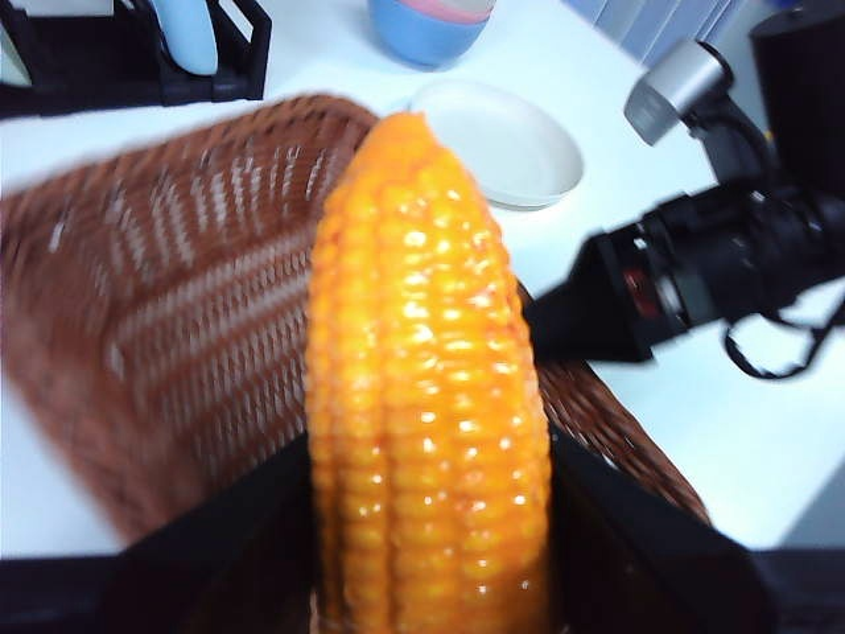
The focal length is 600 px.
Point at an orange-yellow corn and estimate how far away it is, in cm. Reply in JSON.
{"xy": [424, 396], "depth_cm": 9.3}
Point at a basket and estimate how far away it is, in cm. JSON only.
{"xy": [170, 292], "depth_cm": 33.0}
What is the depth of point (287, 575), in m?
0.100
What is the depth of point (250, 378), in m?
0.319
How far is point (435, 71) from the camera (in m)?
0.734
